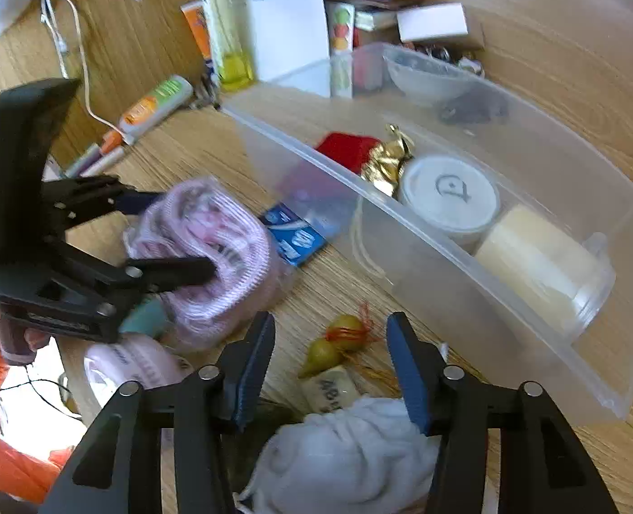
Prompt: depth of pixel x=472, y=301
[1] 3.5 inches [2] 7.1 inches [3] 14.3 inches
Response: 1

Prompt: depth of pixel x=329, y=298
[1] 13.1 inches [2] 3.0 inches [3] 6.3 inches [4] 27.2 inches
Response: 3

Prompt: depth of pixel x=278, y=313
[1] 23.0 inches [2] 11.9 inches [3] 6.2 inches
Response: 3

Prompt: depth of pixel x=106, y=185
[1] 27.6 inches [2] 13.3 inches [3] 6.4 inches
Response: 3

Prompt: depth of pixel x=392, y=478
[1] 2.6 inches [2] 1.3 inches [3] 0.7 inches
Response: 1

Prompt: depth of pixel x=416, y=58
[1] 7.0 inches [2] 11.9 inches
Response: 1

